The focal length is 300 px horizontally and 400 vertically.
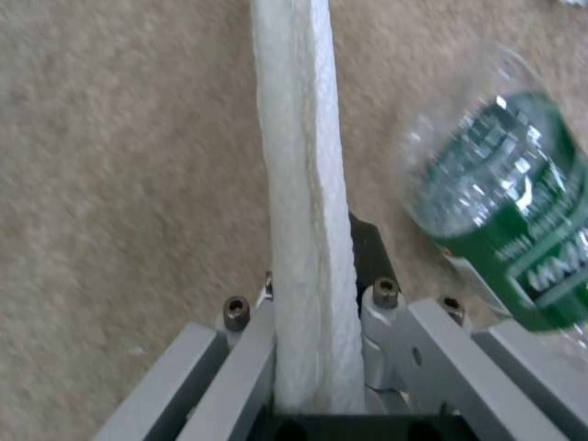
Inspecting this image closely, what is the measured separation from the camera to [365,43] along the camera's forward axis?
151 millimetres

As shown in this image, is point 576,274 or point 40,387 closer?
point 576,274

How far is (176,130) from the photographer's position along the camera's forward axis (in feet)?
0.445

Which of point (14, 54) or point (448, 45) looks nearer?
point (14, 54)

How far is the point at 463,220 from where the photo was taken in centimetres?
11.8

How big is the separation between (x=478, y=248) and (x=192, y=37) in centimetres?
14.1

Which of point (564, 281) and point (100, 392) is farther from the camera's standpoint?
point (100, 392)

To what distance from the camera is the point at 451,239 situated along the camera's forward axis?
123mm

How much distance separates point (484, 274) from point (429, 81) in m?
0.081

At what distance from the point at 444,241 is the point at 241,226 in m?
0.091

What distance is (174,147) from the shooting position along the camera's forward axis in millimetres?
136

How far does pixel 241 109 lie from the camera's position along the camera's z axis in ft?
0.460

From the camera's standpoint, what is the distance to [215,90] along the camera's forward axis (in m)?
0.138

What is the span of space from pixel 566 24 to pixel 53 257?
0.925 feet

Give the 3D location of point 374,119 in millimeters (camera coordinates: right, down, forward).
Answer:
(41, -39, 152)

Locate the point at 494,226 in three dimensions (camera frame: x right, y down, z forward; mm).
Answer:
(75, 2, 111)

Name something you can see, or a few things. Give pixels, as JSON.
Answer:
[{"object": "white slipper", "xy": [303, 184]}, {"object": "green-labelled clear bottle", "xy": [508, 201]}]

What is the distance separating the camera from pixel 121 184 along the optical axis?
0.433ft
